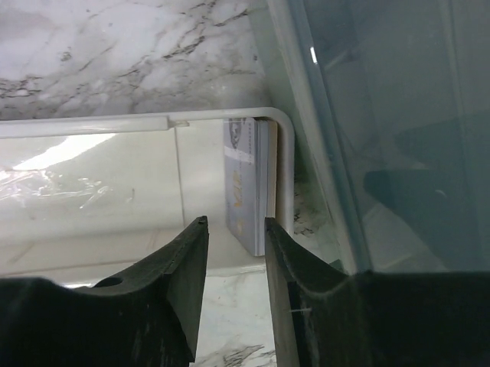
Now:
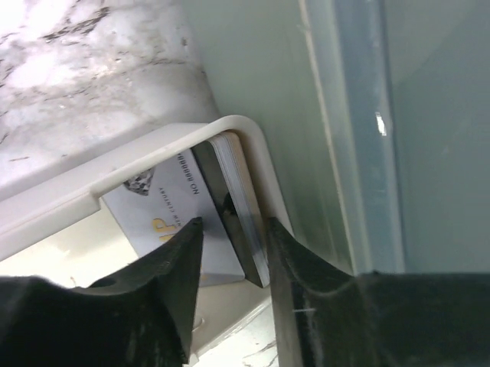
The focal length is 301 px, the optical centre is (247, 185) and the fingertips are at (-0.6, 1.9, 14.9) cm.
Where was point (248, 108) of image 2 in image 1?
[289, 108]
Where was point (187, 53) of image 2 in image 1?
[258, 66]
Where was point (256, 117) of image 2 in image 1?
[291, 116]
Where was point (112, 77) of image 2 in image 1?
[202, 83]
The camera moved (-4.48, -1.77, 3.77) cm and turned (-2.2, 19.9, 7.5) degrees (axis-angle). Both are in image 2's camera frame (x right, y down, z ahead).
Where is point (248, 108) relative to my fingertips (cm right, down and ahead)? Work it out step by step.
Match in image 1: (289, 108)
Lens distortion: small
Corrected for the turn = (289, 108) rotated by (2.2, -19.9, -7.5) degrees = (172, 96)
Parallax in x = 172 − 248 = -76 px
Pixels from centre = 172 − 247 = -75 px
Depth = (focal length × move right − pixels from centre × move ahead) ÷ parallax = (301 × (-4.48) − (-75) × 3.77) ÷ (-76) = (-1348.48 − (-282.75)) ÷ (-76) = -1065.73 ÷ (-76) = 14.0 cm
Right of the camera = (x − centre x) × depth ÷ focal length = (248 − 247) × 14.0 ÷ 301 = 0.0 cm
Down from the camera = (y − centre y) × depth ÷ focal length = (108 − 185) × 14.0 ÷ 301 = -3.6 cm
From the fingertips = (right, down, depth) − fingertips = (0.0, -3.6, 14.0) − (-0.6, 1.9, 14.9) = (0.6, -5.5, -0.9) cm
If I closed now, would that point be between the fingertips? no
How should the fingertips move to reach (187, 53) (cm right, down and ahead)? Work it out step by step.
Match in image 1: (258, 66)
Lens distortion: small
Corrected for the turn = (258, 66) rotated by (2.2, -19.9, -7.5) degrees = (132, 52)
Parallax in x = 132 − 187 = -55 px
Pixels from centre = 132 − 247 = -115 px
Depth = (focal length × move right − pixels from centre × move ahead) ÷ parallax = (301 × (-4.48) − (-115) × 3.77) ÷ (-55) = (-1348.48 − (-433.55)) ÷ (-55) = -914.93 ÷ (-55) = 16.6 cm
Right of the camera = (x − centre x) × depth ÷ focal length = (187 − 247) × 16.6 ÷ 301 = -3.3 cm
Down from the camera = (y − centre y) × depth ÷ focal length = (53 − 185) × 16.6 ÷ 301 = -7.3 cm
From the fingertips = (right, down, depth) − fingertips = (-3.3, -7.3, 16.6) − (-0.6, 1.9, 14.9) = (-2.7, -9.2, 1.7) cm
If I closed now, would that point be between the fingertips? no
